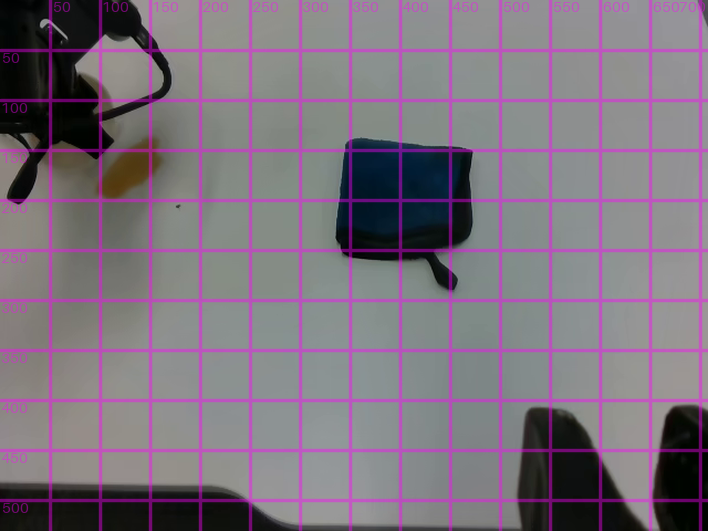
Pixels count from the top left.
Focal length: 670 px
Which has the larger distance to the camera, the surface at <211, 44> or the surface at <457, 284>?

surface at <211, 44>

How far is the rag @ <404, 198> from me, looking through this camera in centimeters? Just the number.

58.2

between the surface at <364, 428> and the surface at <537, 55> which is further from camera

surface at <537, 55>

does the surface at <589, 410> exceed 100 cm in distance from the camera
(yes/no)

no

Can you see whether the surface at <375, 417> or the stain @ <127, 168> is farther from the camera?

stain @ <127, 168>

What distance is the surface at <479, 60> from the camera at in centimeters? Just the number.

69.2

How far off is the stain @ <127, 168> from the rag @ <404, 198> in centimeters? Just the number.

26.0

